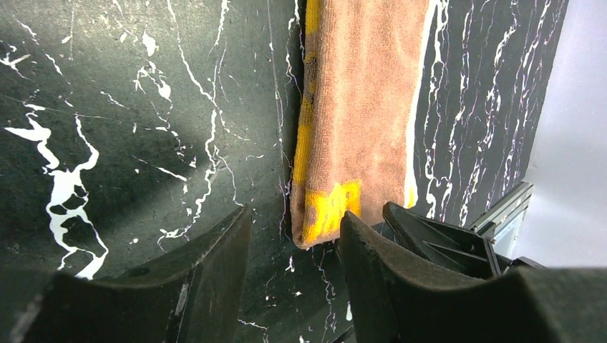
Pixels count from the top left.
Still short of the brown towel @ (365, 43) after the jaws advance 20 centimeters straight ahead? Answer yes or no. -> no
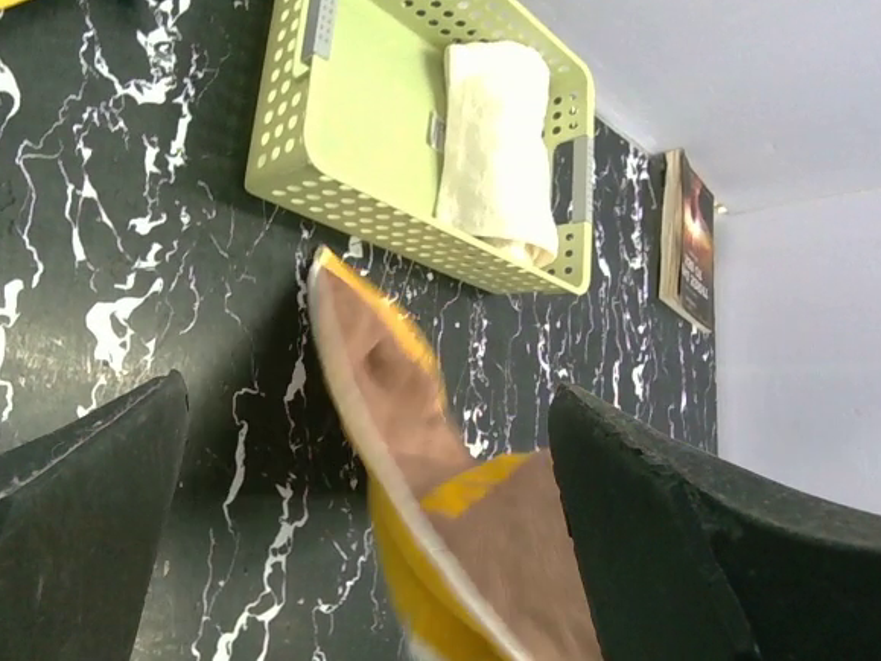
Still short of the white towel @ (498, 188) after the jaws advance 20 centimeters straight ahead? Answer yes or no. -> yes
